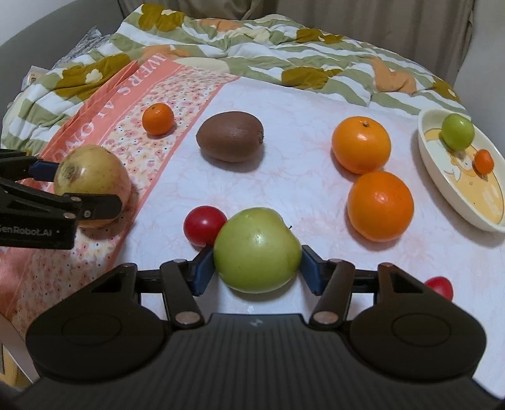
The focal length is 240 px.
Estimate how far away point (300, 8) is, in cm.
99.0
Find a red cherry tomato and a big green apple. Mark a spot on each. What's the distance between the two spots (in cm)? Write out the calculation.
Red cherry tomato: pixel (203, 225), depth: about 15.8 cm
Big green apple: pixel (257, 249), depth: about 11.6 cm
Offset across the image: about 3.7 cm
Depth offset = 15.8 - 11.6 = 4.2 cm
Distance = sqrt(offset across the image^2 + depth offset^2) = sqrt(3.7^2 + 4.2^2) = 5.6 cm
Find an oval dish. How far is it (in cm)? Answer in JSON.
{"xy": [441, 182], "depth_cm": 18.2}
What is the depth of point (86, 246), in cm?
17.0
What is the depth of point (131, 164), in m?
0.223
